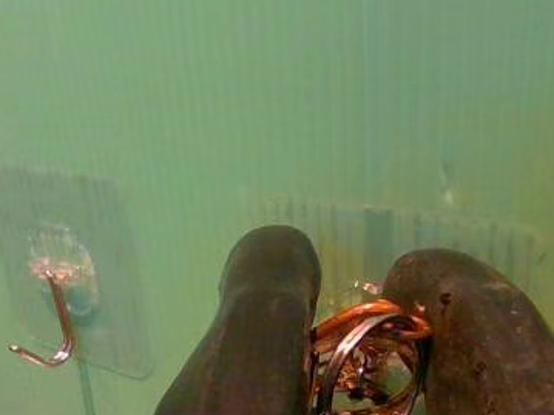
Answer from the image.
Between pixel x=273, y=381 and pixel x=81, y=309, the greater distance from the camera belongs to pixel x=81, y=309.
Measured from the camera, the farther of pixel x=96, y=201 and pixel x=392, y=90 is pixel x=96, y=201.
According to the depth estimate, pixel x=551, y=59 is 9cm from the camera.
